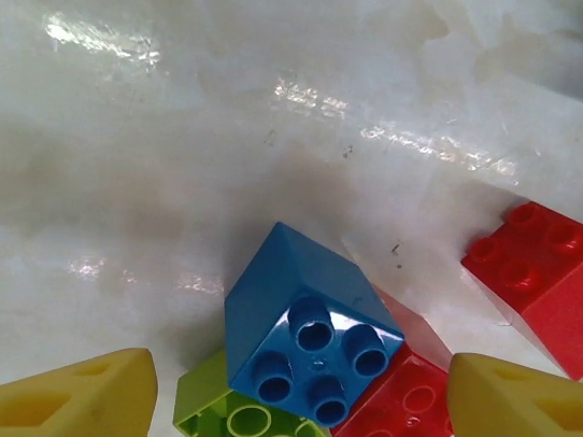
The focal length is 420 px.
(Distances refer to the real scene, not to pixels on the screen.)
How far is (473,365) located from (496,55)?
0.288ft

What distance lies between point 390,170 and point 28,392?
0.103m

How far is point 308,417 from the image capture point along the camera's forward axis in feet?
0.346

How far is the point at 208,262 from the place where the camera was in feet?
0.421

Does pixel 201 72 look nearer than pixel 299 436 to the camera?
Yes

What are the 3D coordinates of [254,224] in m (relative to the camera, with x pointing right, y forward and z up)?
(-0.011, 0.126, -0.002)

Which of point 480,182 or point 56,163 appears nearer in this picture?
point 56,163

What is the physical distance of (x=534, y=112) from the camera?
5.04 inches

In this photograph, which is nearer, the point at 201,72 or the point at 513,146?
the point at 201,72

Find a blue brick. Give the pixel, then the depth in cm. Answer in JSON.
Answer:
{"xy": [311, 338], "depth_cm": 9.7}

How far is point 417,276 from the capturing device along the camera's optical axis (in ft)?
0.468

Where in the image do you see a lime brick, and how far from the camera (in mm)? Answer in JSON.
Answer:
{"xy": [246, 435], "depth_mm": 124}

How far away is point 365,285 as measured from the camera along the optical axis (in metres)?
0.118

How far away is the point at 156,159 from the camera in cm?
11.5

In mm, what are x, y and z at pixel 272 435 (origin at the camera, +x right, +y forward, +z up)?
(-6, 126, -65)

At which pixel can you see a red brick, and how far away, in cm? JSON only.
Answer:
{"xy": [408, 408], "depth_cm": 10.9}

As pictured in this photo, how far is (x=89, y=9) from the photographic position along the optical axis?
0.329ft

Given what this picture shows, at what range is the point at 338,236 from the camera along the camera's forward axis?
0.434ft

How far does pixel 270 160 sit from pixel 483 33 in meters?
0.070

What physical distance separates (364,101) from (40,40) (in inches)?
3.27
